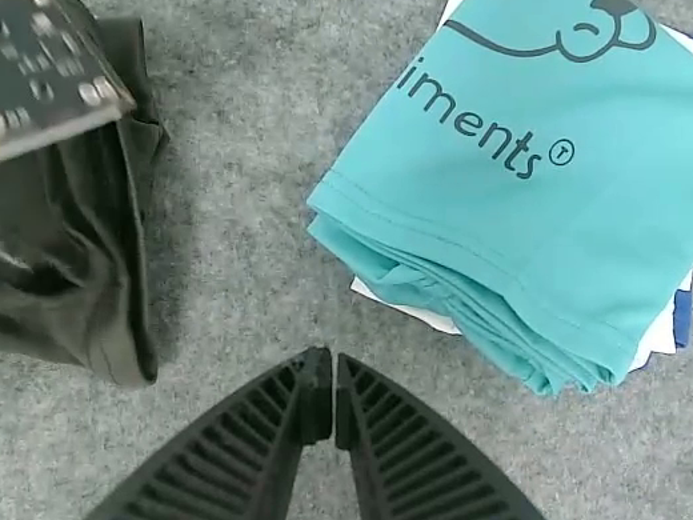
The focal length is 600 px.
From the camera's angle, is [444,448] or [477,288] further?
[477,288]

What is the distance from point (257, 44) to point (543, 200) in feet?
0.496

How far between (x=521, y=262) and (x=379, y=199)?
6.3 centimetres

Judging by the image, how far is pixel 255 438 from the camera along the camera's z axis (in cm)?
10.2

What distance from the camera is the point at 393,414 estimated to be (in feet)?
0.360

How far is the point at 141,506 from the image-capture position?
85 mm

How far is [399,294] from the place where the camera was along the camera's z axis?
25.5cm

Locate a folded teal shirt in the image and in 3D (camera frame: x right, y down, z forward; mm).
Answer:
(561, 188), at (91, -30, 251)

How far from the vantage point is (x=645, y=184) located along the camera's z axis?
0.252m

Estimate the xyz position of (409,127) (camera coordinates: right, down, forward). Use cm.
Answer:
(2.7, -5.6, 25.2)

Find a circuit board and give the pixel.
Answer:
(21, 48)

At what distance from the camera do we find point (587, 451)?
0.981ft

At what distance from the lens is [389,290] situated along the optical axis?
10.04 inches

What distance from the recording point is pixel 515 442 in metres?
0.295

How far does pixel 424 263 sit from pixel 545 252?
1.99 inches

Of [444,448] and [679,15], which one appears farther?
[679,15]

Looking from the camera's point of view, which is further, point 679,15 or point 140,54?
point 679,15

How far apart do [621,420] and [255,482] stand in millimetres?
266

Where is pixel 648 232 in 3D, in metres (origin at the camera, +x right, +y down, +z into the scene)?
(0.127, -0.012, 0.248)

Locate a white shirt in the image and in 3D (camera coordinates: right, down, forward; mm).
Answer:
[433, 320], at (38, 27, 262)
